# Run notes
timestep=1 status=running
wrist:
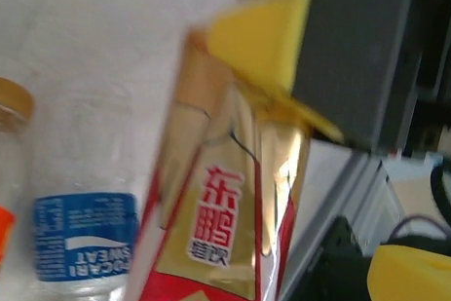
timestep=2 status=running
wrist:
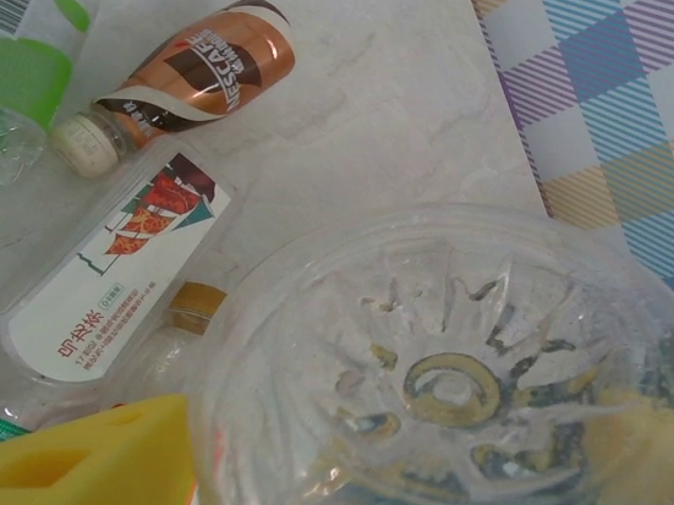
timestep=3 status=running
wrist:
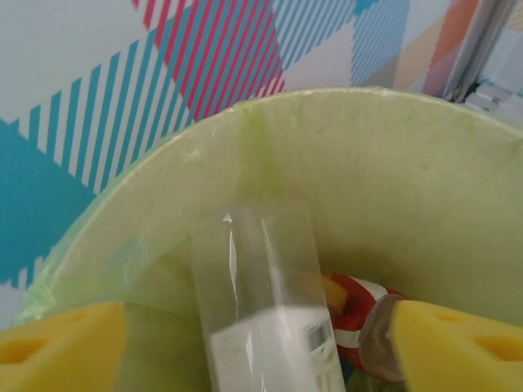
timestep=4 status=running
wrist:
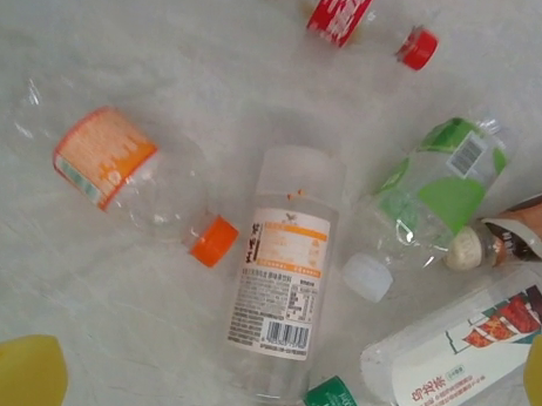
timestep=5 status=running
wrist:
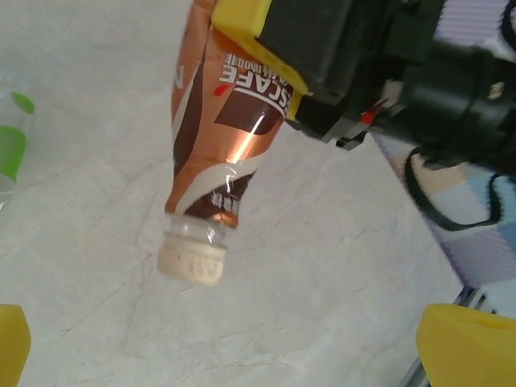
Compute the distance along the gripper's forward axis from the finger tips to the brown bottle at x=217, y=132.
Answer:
11.0 centimetres
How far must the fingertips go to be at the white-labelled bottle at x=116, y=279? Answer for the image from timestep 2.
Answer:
17.7 centimetres
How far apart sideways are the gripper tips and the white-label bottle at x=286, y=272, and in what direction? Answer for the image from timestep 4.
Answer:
left: 0.3 centimetres
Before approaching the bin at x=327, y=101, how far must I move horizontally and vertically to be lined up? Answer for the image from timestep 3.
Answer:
right: 4.0 centimetres / up: 4.1 centimetres
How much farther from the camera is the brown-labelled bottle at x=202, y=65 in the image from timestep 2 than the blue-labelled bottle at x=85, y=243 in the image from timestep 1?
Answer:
7.6 centimetres
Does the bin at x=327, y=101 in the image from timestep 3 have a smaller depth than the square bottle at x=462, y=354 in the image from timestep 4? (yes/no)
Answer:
yes
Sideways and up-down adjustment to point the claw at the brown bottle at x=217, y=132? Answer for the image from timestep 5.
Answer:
left: 0.1 centimetres / up: 1.0 centimetres
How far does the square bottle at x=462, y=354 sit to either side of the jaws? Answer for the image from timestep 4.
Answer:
right: 10.3 centimetres
